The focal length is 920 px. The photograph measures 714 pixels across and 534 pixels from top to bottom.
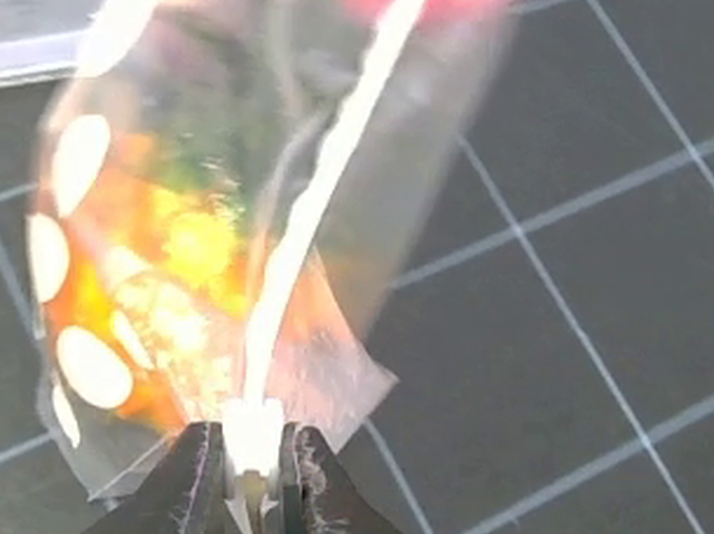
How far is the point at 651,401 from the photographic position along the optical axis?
41.4 centimetres

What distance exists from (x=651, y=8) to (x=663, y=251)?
139 mm

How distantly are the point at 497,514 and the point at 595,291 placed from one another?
11.5cm

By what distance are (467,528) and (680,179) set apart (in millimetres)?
207

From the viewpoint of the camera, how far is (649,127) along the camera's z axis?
473mm

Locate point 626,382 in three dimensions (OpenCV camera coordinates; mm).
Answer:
(118, 52, 415)

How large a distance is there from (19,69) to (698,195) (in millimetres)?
324

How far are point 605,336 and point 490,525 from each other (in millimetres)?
104

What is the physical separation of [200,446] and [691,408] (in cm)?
33.8

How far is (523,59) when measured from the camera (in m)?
0.470

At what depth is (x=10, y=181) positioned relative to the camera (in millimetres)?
382

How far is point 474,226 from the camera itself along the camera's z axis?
0.427m

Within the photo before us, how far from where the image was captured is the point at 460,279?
41.5 centimetres

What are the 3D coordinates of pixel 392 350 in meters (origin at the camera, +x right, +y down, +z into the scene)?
(0.014, 0.036, 0.394)

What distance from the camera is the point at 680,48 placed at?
0.497 meters

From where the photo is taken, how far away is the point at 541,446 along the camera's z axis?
0.393m

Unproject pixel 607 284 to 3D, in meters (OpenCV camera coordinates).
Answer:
(0.113, 0.009, 0.432)

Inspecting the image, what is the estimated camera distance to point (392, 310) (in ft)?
1.317
